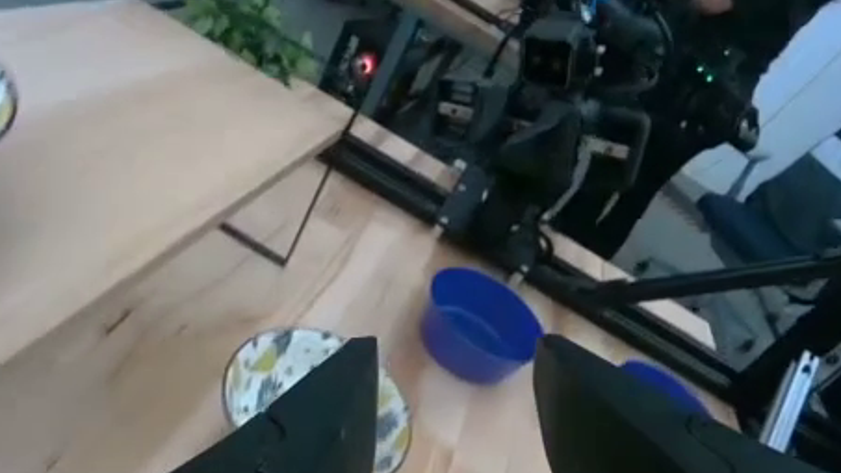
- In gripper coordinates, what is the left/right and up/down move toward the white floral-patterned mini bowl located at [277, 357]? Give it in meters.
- left by 0.097 meters and down by 0.140 meters
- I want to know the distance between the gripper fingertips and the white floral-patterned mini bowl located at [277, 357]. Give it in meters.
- 0.309 meters
